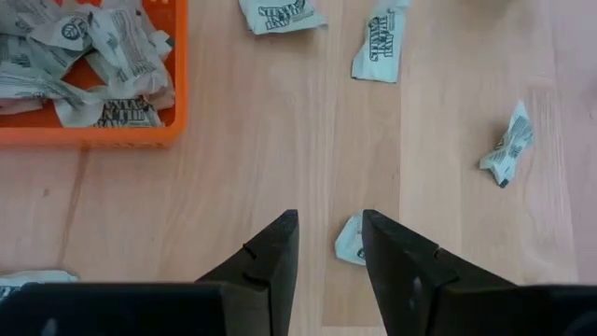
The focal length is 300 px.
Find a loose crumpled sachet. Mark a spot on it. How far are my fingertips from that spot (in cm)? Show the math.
Where the fingertips would meet: pixel (329, 222), depth ~ 10.9 cm
Loose crumpled sachet: pixel (350, 239), depth ~ 18.0 cm
Ahead = object depth - fingertip depth = 18.0 - 10.9 = 7.1 cm
Right of the fingertips ~ 1.9 cm
Down from the fingertips ~ 2.2 cm
Total distance = sqrt(ahead**2 + right**2 + down**2) = sqrt(7.1**2 + 1.9**2 + 2.2**2) = 7.7 cm
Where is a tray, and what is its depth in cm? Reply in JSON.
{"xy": [113, 136], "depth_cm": 11.8}
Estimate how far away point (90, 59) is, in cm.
16.7
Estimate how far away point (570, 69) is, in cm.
25.4
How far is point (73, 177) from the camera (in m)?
0.162
